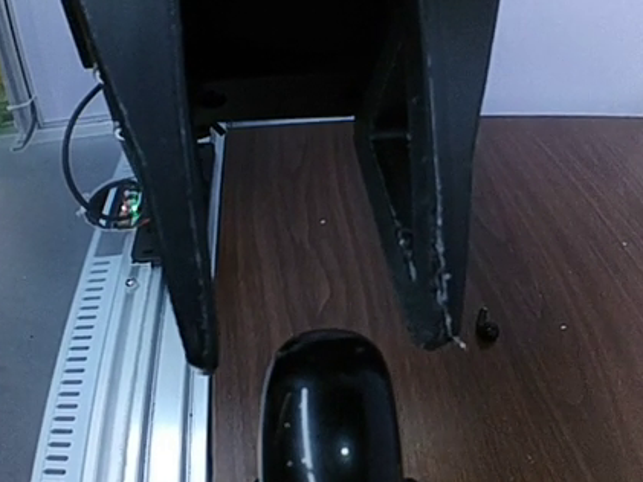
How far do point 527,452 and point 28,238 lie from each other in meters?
0.501

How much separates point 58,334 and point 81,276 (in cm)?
6.8

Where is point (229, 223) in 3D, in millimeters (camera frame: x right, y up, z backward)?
(-90, 17, -505)

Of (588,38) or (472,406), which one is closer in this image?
(472,406)

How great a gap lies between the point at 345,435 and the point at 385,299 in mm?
363

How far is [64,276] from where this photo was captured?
444mm

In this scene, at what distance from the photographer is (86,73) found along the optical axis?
2.063 feet

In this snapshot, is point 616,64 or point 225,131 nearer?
point 225,131

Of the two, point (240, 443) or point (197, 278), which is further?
point (240, 443)

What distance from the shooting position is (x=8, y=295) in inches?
16.70

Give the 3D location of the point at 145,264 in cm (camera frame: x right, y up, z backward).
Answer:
(-16.0, -2.2, -45.6)

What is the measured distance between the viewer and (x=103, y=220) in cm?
49.9

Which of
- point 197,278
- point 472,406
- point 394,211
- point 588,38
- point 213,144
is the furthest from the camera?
point 588,38

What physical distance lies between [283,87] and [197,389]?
0.286 meters

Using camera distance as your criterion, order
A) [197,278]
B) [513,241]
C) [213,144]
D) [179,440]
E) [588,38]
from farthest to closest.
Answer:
[588,38], [213,144], [513,241], [179,440], [197,278]

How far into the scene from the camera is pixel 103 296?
0.426 m

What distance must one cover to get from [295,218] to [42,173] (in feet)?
1.090

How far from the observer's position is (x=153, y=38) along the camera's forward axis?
0.077 metres

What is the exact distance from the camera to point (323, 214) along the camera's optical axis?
1.688 feet

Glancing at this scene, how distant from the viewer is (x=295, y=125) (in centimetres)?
65.0

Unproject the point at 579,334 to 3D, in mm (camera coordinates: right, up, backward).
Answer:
(216, -80, -394)

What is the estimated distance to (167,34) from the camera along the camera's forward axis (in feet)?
0.255

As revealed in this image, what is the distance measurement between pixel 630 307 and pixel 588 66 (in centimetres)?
45.6
